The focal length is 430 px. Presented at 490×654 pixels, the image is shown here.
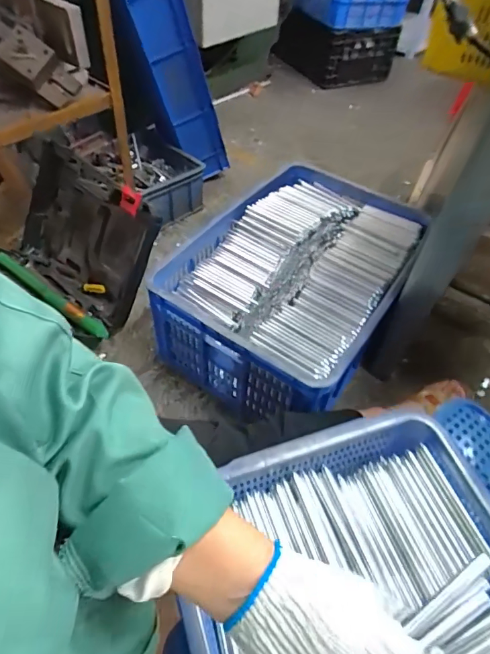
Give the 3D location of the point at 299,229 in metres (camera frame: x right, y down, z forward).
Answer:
(0.126, -0.225, 0.989)

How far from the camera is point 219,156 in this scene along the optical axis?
138.3 cm

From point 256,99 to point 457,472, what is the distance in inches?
76.42

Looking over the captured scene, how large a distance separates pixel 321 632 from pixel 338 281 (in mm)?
753

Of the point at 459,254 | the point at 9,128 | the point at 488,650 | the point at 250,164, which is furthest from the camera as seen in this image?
the point at 250,164

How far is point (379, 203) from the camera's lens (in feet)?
3.576

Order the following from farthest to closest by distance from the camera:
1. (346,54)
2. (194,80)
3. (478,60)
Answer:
(346,54)
(194,80)
(478,60)

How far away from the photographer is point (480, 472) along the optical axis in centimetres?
64.7

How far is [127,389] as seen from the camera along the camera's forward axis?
0.311 m

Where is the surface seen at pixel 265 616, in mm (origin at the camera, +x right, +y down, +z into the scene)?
(12, 169, 251)

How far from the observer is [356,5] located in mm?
2022

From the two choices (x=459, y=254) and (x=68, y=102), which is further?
(x=68, y=102)

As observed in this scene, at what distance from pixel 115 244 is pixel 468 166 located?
73.3 cm

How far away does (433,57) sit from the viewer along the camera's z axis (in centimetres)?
94.9

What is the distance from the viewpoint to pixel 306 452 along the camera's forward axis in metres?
0.504

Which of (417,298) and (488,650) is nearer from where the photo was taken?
(488,650)

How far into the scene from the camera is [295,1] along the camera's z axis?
1.957 meters

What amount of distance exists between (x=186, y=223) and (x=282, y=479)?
952 mm

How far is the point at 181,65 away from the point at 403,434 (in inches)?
44.78

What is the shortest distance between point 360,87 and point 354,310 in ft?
5.805

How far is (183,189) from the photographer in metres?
1.268

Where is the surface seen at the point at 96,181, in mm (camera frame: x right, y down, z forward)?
(-344, -338, 999)

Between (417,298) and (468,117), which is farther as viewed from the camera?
(468,117)
